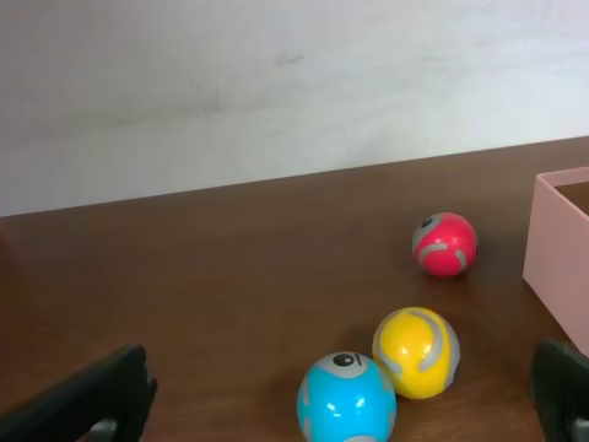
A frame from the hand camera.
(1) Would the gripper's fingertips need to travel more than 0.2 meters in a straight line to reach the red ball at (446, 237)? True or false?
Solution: true
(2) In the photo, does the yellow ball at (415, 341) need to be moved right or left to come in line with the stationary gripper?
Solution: left
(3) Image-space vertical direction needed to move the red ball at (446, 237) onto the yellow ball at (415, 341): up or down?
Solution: down
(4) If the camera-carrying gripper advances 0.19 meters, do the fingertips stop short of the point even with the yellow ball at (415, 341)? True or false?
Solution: false
